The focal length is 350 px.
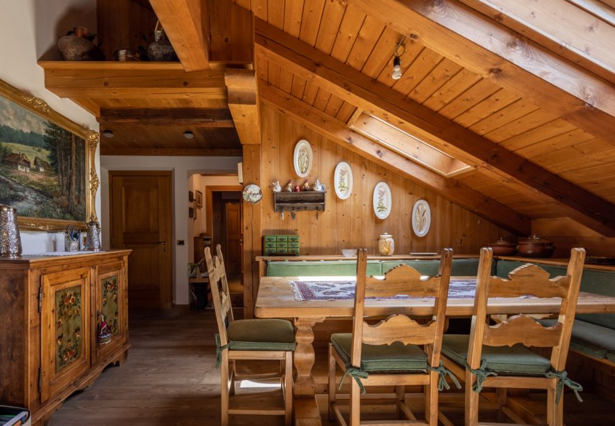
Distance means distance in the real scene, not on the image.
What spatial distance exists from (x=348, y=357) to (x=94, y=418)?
1.56m

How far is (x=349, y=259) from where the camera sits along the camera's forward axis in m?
3.60

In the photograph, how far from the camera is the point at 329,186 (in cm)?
417

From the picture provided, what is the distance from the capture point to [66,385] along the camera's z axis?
6.17ft

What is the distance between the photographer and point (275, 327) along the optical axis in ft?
7.06

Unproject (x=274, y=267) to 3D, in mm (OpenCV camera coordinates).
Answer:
(-355, 566, 3522)

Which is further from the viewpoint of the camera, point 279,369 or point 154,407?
point 279,369

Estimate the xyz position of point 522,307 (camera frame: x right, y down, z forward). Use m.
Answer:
(1.06, 0.48, 1.82)

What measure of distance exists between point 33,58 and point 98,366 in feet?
7.14

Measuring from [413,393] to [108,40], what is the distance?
382 centimetres

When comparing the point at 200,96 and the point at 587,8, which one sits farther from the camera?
the point at 200,96

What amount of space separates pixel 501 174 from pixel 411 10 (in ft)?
5.63

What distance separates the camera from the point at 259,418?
1978 millimetres

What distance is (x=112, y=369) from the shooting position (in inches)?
102

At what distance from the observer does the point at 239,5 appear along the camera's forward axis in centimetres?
255

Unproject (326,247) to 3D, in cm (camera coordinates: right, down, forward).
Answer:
(20, 43, 414)

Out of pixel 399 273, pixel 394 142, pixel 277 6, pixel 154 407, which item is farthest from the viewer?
pixel 394 142

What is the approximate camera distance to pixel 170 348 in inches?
125

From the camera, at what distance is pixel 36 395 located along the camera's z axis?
1615mm

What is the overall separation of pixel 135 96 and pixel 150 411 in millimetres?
2242

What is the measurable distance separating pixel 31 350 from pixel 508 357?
234cm

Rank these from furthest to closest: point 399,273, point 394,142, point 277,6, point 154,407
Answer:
1. point 394,142
2. point 277,6
3. point 154,407
4. point 399,273

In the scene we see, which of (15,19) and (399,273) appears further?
(15,19)
